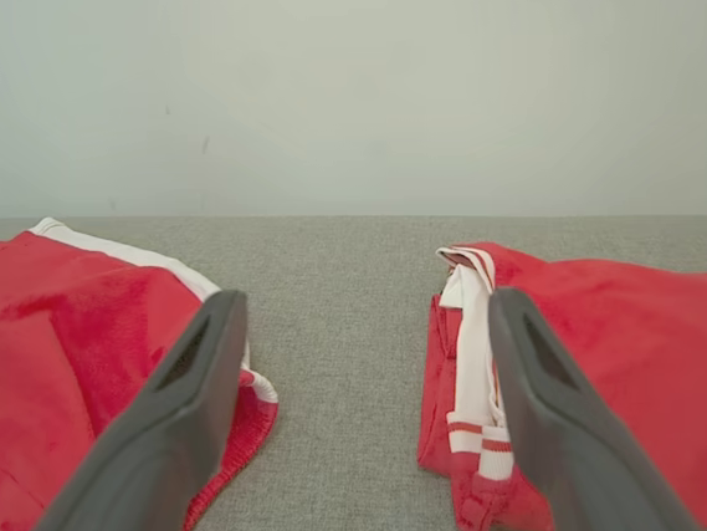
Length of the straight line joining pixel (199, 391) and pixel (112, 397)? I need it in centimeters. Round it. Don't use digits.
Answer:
Twenty-two centimetres.
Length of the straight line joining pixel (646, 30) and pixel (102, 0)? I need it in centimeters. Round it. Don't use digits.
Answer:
Forty-eight centimetres.
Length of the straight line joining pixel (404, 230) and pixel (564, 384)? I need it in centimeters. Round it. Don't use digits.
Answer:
Thirty-four centimetres.
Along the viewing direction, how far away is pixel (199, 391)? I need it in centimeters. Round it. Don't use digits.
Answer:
Eight centimetres.
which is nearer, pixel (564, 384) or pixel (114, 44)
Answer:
Pixel (564, 384).
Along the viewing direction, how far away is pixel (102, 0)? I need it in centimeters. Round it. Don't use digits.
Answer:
Fifty-four centimetres.
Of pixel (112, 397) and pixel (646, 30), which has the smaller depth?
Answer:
Pixel (112, 397).
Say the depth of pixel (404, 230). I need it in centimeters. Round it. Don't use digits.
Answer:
Forty-two centimetres.
